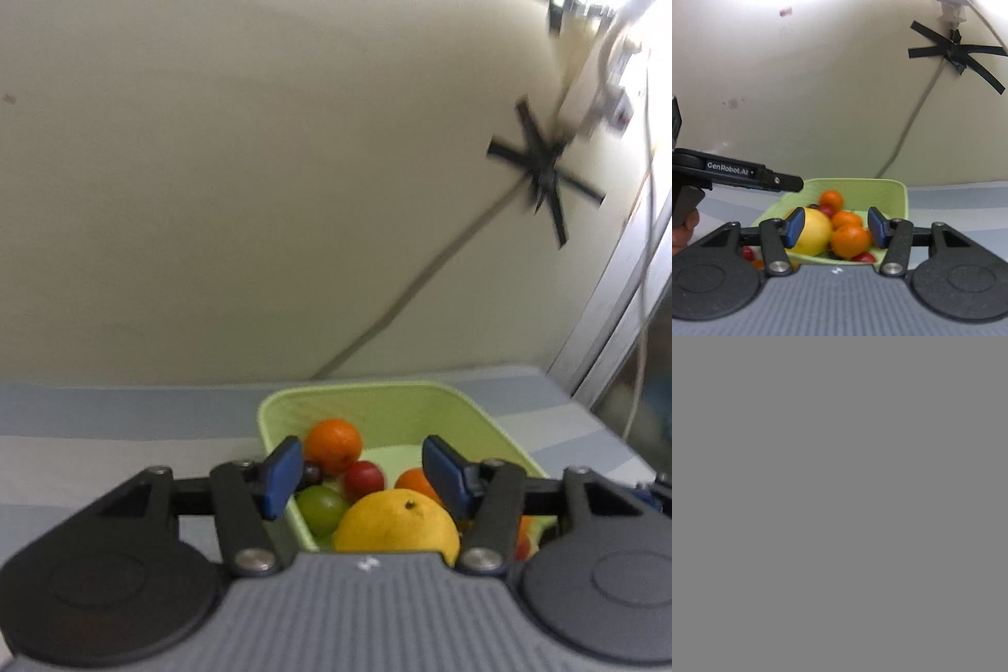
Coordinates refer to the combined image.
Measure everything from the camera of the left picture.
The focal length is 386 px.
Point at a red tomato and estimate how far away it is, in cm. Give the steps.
Location: (363, 476)
Edge pixels: (343, 488), (380, 470)
Apparent size = sqrt((380 - 343)^2 + (488 - 470)^2) = 41 px
Real size: about 2.6 cm
Depth = focal length * real size / apparent size = 386 * 2.6 / 41 = 24.5 cm
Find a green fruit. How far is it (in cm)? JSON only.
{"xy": [322, 507], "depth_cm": 20.1}
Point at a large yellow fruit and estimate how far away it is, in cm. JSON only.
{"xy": [398, 524], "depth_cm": 17.1}
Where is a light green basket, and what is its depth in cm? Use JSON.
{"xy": [390, 401], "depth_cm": 30.0}
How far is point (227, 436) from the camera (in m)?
0.27
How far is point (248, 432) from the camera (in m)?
0.28
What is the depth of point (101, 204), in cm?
19.4
